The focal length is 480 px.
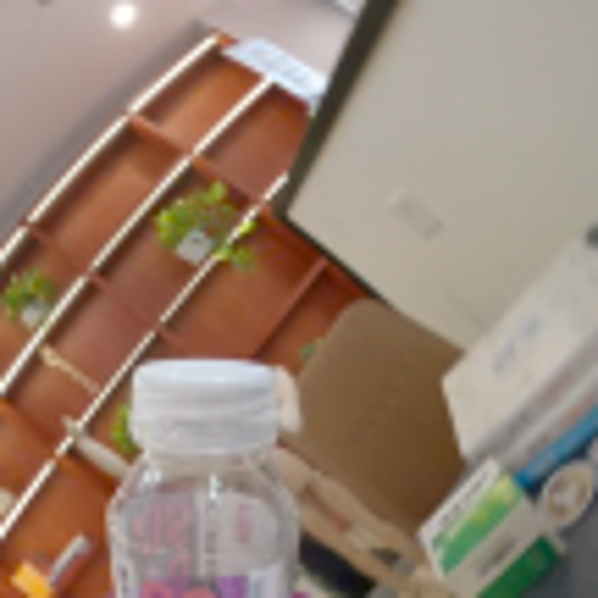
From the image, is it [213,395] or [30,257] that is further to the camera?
[30,257]

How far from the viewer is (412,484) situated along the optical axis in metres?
0.957

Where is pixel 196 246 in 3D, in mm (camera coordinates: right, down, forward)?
(-464, -252, 2214)

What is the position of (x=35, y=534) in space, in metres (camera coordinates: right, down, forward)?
(-1.379, 1.229, 2.074)

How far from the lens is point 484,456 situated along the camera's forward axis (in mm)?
377

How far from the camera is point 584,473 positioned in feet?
1.087

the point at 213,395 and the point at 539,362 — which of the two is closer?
the point at 213,395

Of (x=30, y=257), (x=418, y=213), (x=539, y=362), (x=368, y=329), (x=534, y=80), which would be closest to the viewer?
(x=539, y=362)

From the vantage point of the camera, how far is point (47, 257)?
2.308m

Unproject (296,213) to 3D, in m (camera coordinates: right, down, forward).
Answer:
(-0.001, -0.230, 1.285)

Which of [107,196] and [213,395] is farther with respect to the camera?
[107,196]

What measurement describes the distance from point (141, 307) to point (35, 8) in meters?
1.559

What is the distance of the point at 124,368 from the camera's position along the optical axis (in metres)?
2.196

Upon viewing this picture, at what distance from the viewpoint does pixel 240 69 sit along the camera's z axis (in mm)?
2721

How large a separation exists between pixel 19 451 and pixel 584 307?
8.400ft

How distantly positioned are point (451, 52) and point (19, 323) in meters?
2.399

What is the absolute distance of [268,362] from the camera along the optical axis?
2.439m

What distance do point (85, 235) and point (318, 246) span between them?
60.85 inches

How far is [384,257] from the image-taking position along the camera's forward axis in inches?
45.62

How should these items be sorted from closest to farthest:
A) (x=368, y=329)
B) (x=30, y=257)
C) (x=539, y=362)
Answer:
1. (x=539, y=362)
2. (x=368, y=329)
3. (x=30, y=257)

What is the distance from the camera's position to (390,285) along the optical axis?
4.129 ft

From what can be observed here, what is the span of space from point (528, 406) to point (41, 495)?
2512 millimetres

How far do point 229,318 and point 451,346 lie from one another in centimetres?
151.9
